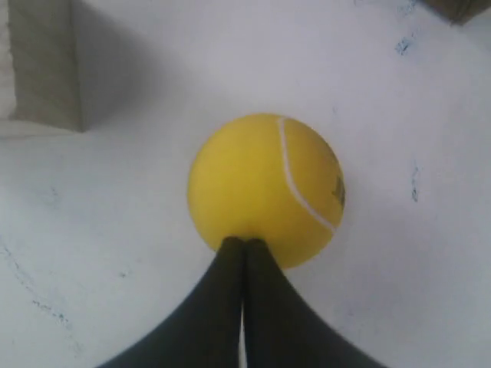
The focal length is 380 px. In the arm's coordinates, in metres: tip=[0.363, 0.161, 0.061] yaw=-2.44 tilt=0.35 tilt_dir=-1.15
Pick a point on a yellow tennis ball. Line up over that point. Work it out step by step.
Yellow tennis ball: at (266, 182)
Going straight down, the gripper lands at: (229, 235)
Gap right in the image ~ 0.009 m
Gap up in the image ~ 0.026 m
Image right, in the arm's axes = (cos(yaw), sin(yaw)) = (cos(-2.44), sin(-2.44)) = (-0.764, -0.645)
Image up, in the arm's axes = (-sin(yaw), cos(yaw)) = (0.645, -0.764)
Move = gap right * image right + gap up * image up = 0.009 * (-0.764, -0.645) + 0.026 * (0.645, -0.764) = (0.010, -0.026) m
New position = tip + move = (0.363, 0.161) + (0.010, -0.026) = (0.373, 0.135) m
Length of the move = sqrt(0.010**2 + (-0.026)**2) = 0.028 m
Lined up already (within 0.02 m)? 0.028 >= 0.02, so no
